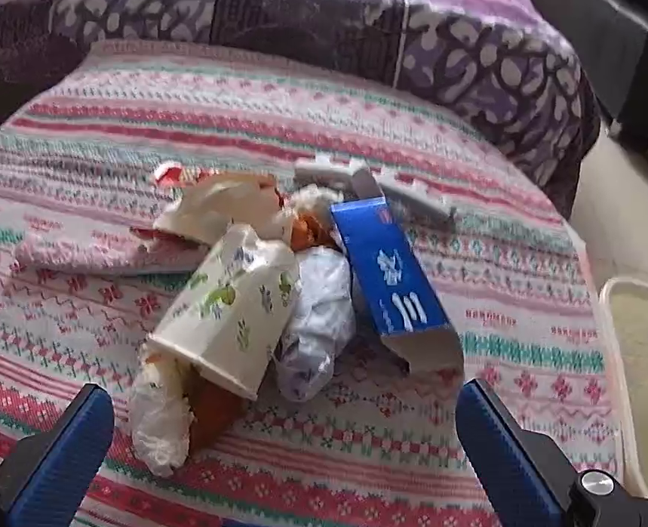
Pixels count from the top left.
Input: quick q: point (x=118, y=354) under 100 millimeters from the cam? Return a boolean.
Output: false
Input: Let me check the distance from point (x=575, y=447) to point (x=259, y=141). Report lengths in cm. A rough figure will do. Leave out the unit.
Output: 36
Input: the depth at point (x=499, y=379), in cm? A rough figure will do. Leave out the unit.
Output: 28
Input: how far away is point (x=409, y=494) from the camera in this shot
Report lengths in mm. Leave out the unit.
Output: 226
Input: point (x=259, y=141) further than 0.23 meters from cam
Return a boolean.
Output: true
